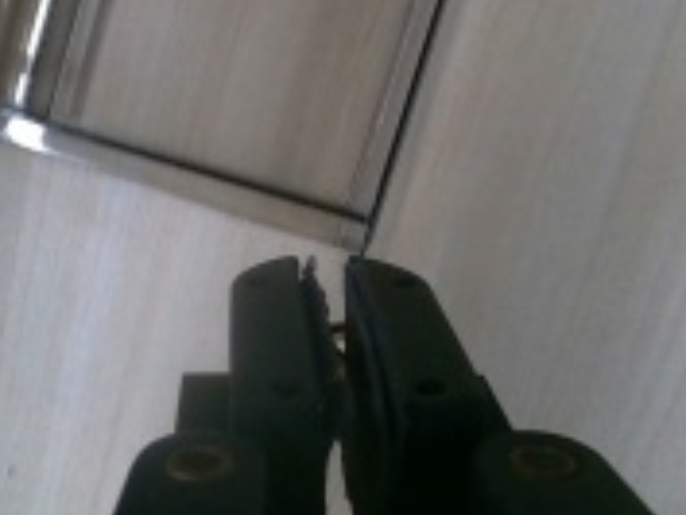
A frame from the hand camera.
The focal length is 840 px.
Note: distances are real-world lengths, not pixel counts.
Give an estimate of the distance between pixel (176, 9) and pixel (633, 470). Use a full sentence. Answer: Going straight from pixel (176, 9) to pixel (633, 470) covers 136 mm.
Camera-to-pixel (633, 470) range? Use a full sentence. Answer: Pixel (633, 470) appears at a camera distance of 186 mm.
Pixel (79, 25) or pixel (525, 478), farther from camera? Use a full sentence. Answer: Of pixel (79, 25) and pixel (525, 478), the more remote from the camera is pixel (79, 25).
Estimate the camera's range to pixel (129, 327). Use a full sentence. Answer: The camera depth at pixel (129, 327) is 174 mm.
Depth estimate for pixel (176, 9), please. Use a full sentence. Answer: The distance from the camera to pixel (176, 9) is 168 mm.
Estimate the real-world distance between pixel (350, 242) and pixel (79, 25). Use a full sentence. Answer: The segment joining pixel (350, 242) and pixel (79, 25) has a length of 71 mm.
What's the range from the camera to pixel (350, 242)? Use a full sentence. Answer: The camera's distance to pixel (350, 242) comes out to 177 mm.
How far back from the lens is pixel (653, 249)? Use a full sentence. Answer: The camera's distance to pixel (653, 249) comes out to 183 mm.
